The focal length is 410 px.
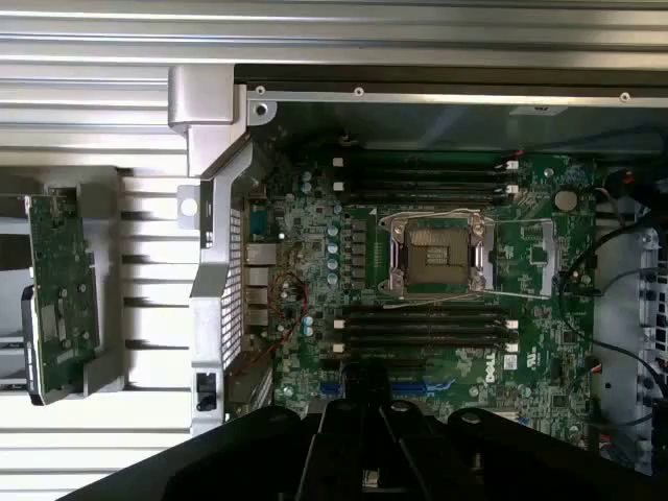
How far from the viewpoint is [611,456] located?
0.367 m

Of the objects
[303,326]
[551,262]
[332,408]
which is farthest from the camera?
[303,326]

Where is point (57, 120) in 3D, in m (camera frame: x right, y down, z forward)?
(-0.251, -0.123, 0.371)

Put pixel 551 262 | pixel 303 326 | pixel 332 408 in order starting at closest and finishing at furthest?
pixel 332 408 < pixel 551 262 < pixel 303 326

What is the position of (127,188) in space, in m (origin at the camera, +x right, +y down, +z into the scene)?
(-0.188, -0.061, 0.374)

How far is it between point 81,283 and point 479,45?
402mm

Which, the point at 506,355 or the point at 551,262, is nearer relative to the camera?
the point at 551,262

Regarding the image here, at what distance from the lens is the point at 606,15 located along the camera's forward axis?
1.185 feet

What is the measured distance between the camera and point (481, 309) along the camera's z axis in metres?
0.360

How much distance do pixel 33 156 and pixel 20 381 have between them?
0.201m

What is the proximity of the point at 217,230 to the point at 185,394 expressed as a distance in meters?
0.220

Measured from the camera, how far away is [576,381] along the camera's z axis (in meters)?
0.364

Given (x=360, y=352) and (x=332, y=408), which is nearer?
(x=332, y=408)

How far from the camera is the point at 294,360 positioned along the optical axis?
36.3 cm

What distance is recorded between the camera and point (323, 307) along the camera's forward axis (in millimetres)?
362

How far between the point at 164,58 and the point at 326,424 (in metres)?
0.379

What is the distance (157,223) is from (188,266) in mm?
49

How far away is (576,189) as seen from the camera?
36.0 cm

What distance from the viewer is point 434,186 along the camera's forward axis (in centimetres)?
35.9

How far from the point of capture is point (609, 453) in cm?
36.7

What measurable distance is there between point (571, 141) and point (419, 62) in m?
0.147

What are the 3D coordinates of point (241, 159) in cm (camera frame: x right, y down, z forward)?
(-5.0, -5.2, 22.3)

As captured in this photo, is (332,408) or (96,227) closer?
(332,408)
